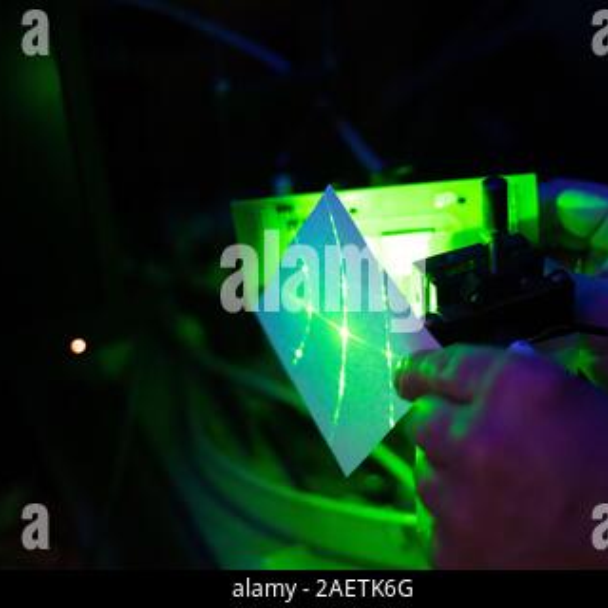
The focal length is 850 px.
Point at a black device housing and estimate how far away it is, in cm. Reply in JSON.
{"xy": [496, 287], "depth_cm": 42.3}
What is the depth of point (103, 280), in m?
0.564
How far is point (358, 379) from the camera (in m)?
0.437
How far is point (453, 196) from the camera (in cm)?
45.8
